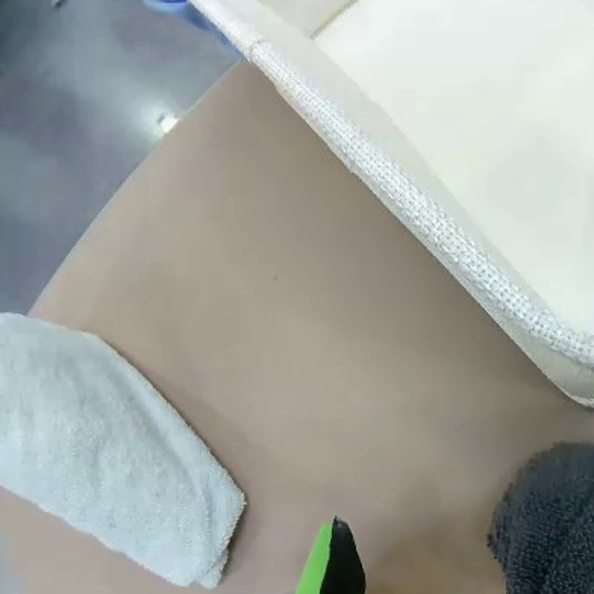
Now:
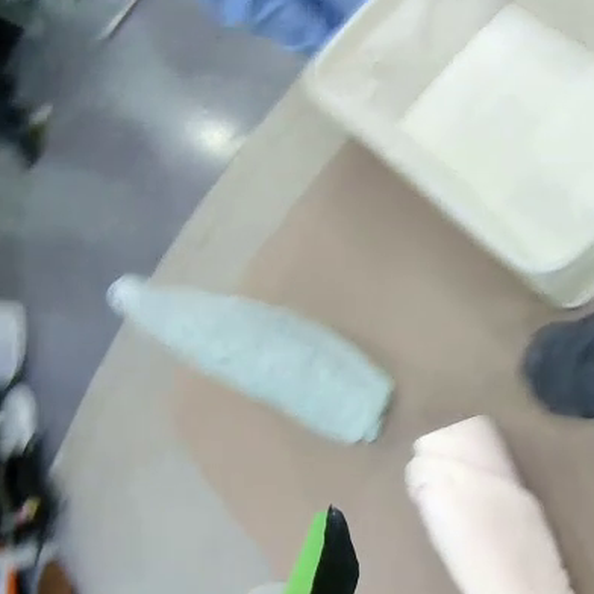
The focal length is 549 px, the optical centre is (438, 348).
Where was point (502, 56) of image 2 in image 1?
out of view
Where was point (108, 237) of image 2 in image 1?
[24, 216]
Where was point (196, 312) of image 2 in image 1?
out of view
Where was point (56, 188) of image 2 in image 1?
out of view
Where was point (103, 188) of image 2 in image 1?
[28, 162]
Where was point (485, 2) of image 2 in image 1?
out of view
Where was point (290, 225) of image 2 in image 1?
[130, 207]
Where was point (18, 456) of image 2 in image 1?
out of view
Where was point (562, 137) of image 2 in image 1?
out of view
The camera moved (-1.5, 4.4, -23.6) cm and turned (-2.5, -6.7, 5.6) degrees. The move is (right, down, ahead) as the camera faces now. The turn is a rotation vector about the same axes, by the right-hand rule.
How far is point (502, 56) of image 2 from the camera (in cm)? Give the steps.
Same point in image 1: out of view, so can't triangulate
Depth by eye ≈ 49.3 cm
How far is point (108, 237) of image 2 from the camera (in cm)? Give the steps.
Same point in image 1: (24, 216)
Lens distortion: too large to triangulate
Depth by eye ≈ 201.8 cm
